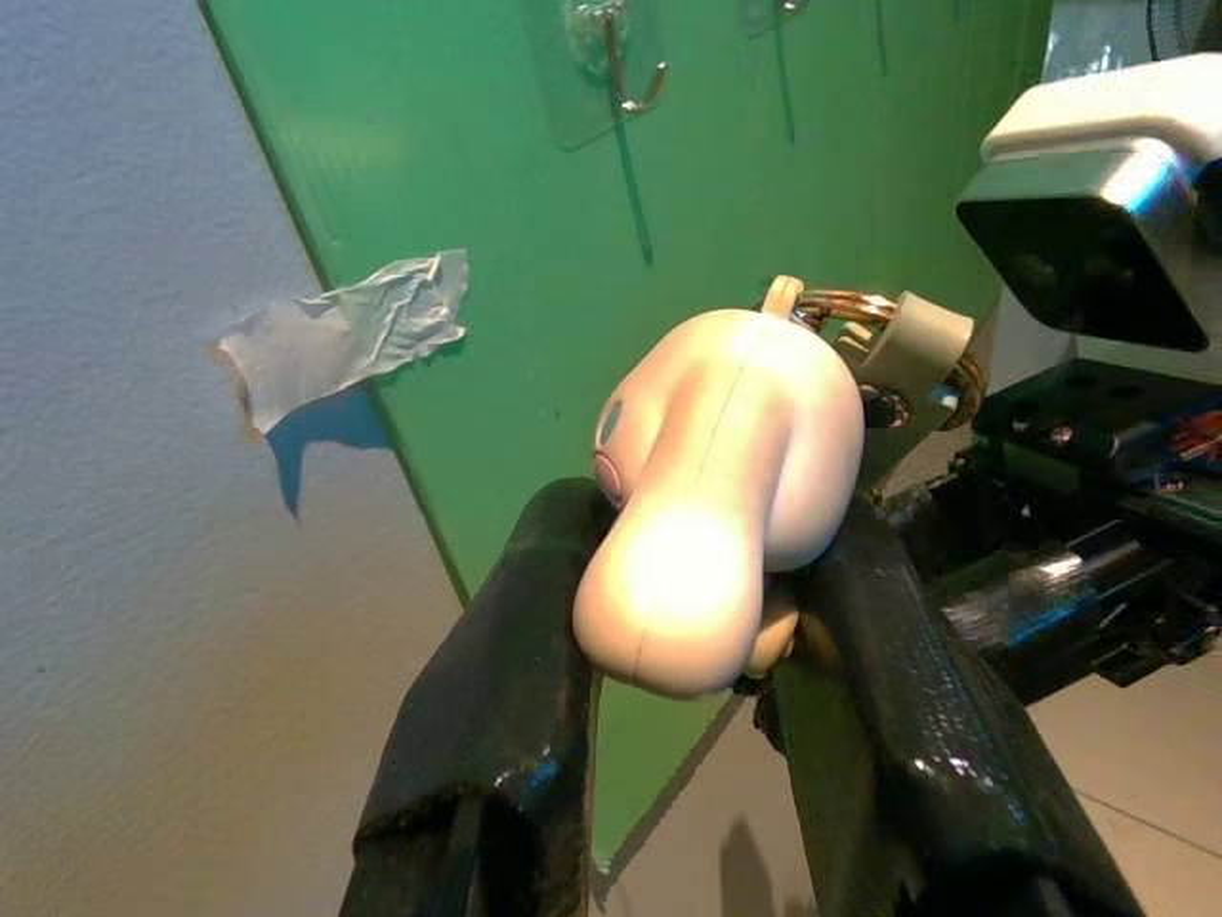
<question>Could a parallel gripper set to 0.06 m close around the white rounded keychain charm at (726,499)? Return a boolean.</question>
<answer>true</answer>
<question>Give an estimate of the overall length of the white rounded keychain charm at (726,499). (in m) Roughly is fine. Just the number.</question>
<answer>0.04</answer>
